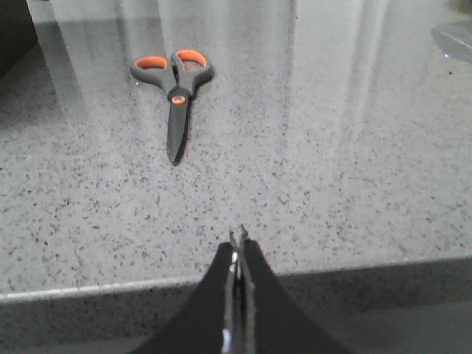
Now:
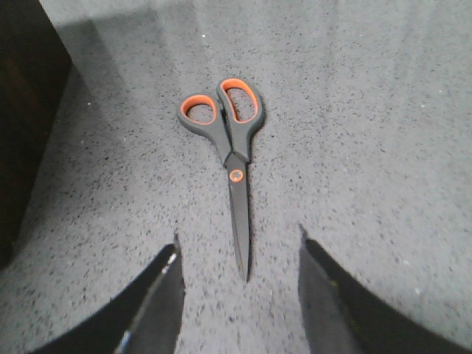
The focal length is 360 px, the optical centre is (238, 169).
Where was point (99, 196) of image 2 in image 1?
[38, 114]
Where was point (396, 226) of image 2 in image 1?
[323, 135]
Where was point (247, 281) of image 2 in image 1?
[175, 165]
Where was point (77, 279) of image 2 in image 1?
out of view
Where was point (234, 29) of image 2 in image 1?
[194, 33]
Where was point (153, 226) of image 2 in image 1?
[88, 132]
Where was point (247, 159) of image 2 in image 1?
[191, 93]
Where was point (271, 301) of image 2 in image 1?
[196, 177]
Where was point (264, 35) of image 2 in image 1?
[220, 37]
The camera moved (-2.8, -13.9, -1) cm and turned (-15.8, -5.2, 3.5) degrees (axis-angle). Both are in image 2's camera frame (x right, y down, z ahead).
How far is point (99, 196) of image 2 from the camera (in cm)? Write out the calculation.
Match in image 1: (38, 114)
Lens distortion: small
Without the rotation = (38, 114) rotated by (15.8, 5.2, -3.5) degrees = (59, 23)
Shift in y = 23 - 196 = -173 px
Pixels from centre = 23 - 169 = -146 px
Depth = (focal length * move down - pixels from centre * move ahead) / shift = (360 * (-13.9) - (-146) * (-1)) / (-173) = (-5004 - 146) / (-173) = -5150 / (-173) = 29.8 cm
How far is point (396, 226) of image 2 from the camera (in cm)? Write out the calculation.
Match in image 1: (323, 135)
Lens distortion: small
Without the rotation = (323, 135) rotated by (15.8, 5.2, -3.5) degrees = (360, 20)
Shift in y = 20 - 226 = -206 px
Pixels from centre = 20 - 169 = -149 px
Depth = (focal length * move down - pixels from centre * move ahead) / shift = (360 * (-13.9) - (-149) * (-1)) / (-206) = (-5004 - 149) / (-206) = -5153 / (-206) = 25.0 cm
